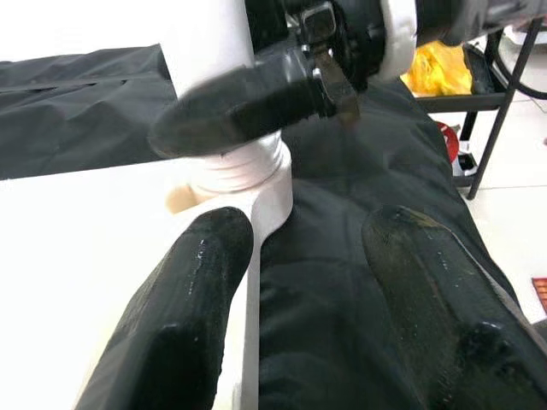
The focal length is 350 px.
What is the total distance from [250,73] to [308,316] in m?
0.107

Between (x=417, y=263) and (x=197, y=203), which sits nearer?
(x=417, y=263)

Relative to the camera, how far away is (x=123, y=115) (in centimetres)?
29.7

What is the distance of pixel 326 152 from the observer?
24.8 centimetres

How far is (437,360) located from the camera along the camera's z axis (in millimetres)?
61

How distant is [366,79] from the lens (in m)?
0.138

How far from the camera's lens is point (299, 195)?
222mm

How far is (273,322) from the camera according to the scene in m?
0.161

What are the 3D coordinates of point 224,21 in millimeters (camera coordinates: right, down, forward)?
(-19, -69, 129)

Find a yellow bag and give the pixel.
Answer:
(445, 64)

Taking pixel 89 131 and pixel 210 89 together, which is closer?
pixel 210 89

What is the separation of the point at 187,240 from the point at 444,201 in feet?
0.601

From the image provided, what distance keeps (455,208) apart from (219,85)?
15.8 cm

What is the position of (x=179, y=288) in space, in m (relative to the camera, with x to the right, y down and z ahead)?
(-0.017, 0.015, 0.061)

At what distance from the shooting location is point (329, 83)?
0.126 metres

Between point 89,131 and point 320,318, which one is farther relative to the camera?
point 89,131

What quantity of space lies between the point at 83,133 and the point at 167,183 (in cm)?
14.3

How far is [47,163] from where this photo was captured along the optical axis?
28.3 centimetres
